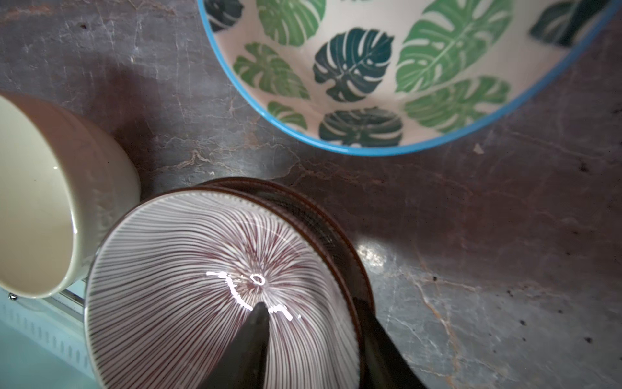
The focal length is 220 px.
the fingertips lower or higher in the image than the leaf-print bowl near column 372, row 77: Lower.
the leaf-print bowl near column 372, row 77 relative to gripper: Right: 3.1 cm, up: 8.6 cm and forward: 5.5 cm.
